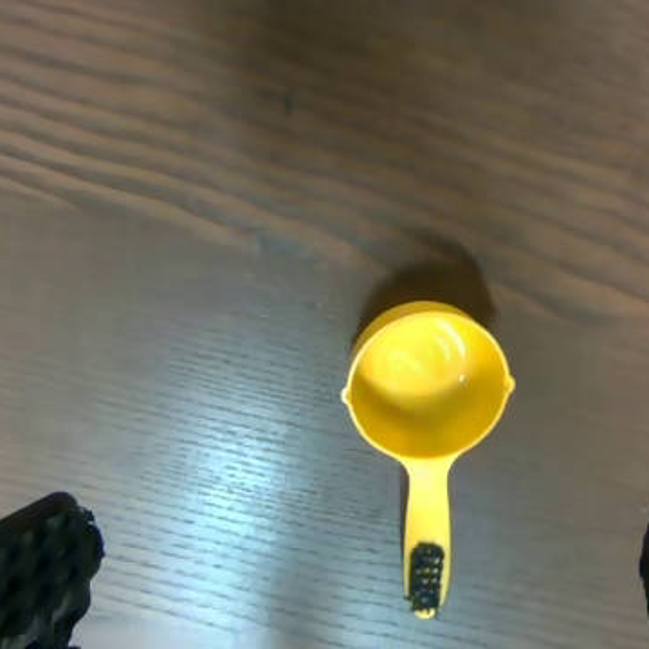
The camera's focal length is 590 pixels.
### Which side of centre would the bright yellow scoop at x=429, y=381 appear on in a copy of this photo wrongly mirrored left-to-right once, right or left?
(A) left (B) right
(A)

### To set a cup down right next to the bright yellow scoop at x=429, y=381, which side of the image should it go on, left or right?
(A) left (B) right
(B)

